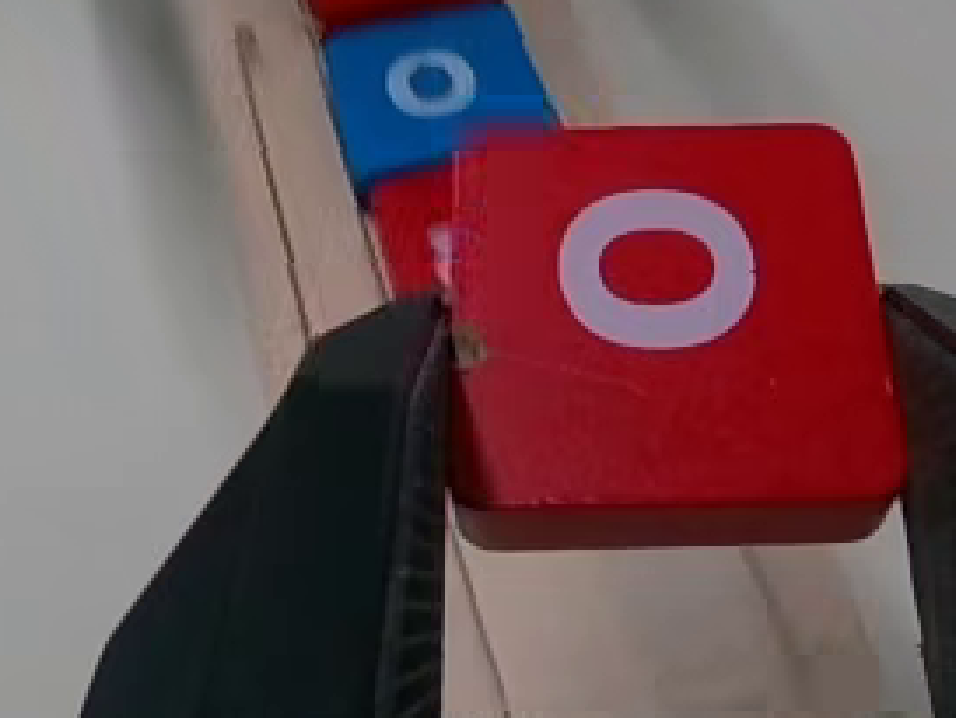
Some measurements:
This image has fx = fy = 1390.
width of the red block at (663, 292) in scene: 2.9 cm
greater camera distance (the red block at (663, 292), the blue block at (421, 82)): The blue block
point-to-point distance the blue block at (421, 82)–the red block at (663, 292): 11.9 cm
